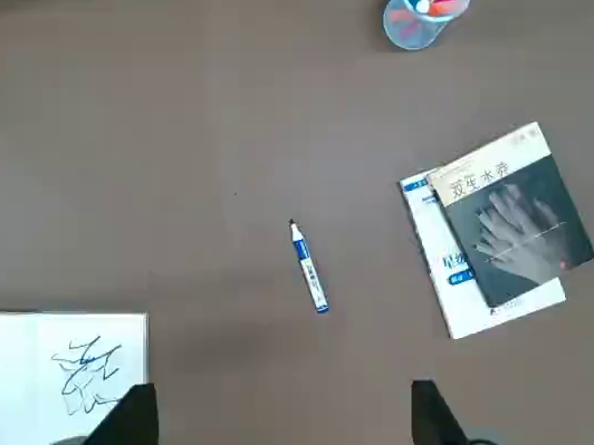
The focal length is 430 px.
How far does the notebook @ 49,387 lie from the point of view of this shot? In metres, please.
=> 0.602 m
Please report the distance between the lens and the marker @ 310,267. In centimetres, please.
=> 59.6 cm
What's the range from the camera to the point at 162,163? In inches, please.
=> 24.0 in
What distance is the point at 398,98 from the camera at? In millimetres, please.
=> 608 mm
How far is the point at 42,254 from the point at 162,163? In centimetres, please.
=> 21.0 cm
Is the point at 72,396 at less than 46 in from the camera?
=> yes
